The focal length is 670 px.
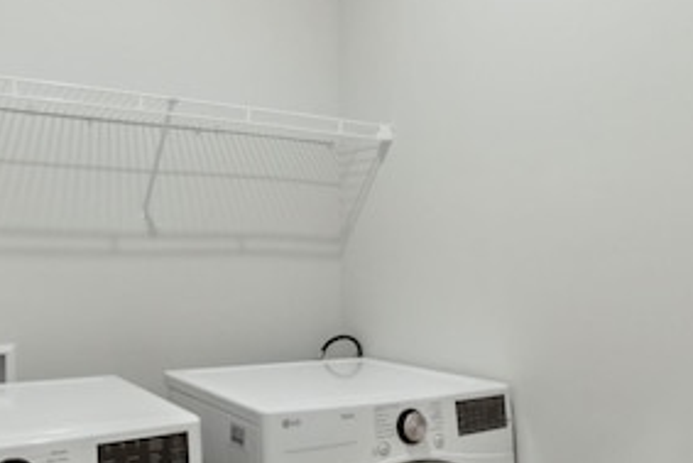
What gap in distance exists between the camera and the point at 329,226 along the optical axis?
235 centimetres

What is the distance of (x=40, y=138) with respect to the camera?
1843mm

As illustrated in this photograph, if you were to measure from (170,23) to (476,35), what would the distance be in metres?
0.92

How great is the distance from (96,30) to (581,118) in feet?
4.42

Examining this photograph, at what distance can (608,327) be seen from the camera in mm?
1445

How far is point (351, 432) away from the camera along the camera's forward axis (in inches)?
54.3

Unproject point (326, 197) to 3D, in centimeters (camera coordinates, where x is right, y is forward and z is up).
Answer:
(-7, 235, 11)

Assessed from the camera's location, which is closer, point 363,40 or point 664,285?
point 664,285

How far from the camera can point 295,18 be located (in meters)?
2.33

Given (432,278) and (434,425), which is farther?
(432,278)

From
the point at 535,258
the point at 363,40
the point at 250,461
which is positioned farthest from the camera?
the point at 363,40

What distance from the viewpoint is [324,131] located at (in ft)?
7.22

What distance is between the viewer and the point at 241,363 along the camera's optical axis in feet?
6.97

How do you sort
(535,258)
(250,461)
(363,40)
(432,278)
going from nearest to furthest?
1. (250,461)
2. (535,258)
3. (432,278)
4. (363,40)

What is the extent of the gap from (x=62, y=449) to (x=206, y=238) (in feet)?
3.53

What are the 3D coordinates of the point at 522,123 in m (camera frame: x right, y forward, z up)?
(0.43, 1.68, 0.26)

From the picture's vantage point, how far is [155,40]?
80.2 inches

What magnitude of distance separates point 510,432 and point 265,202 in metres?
1.08

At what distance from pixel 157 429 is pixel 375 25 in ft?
5.02

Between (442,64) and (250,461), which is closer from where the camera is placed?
(250,461)

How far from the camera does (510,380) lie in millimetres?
1653

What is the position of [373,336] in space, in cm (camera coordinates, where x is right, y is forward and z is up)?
(8, 218, -35)

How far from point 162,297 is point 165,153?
0.44 metres
